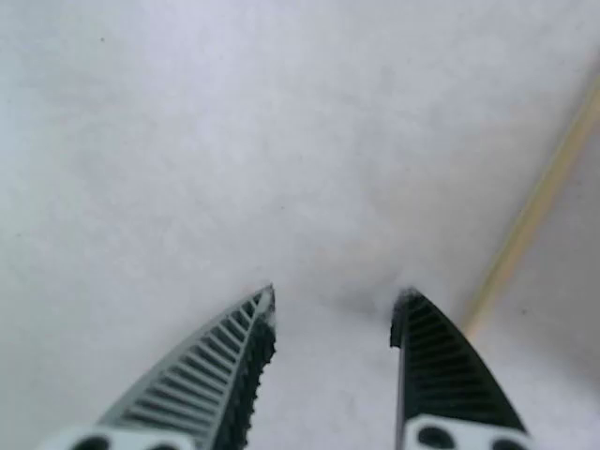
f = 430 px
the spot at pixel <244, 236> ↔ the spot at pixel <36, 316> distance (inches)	3.0
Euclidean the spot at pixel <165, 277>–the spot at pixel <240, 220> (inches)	1.2
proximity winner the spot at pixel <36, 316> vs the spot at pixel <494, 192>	spot at pixel <494, 192>
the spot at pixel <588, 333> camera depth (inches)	4.9
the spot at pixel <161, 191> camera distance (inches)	5.0
